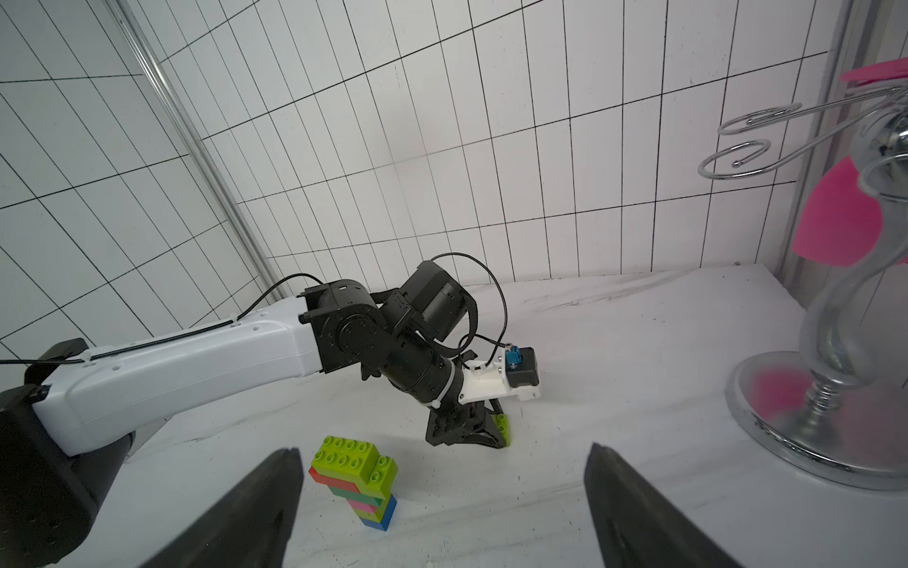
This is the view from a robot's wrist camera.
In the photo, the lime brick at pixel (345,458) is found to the left of the gripper.
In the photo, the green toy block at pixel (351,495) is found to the left of the gripper.
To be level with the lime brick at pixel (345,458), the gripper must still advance 15.8 cm.
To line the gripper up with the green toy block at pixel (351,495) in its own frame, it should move 10.0 cm left and 25.9 cm down.
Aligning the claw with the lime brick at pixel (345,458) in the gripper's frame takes 10.3 cm left and 21.2 cm down.
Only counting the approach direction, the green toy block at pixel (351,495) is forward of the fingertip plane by 15.0 cm.
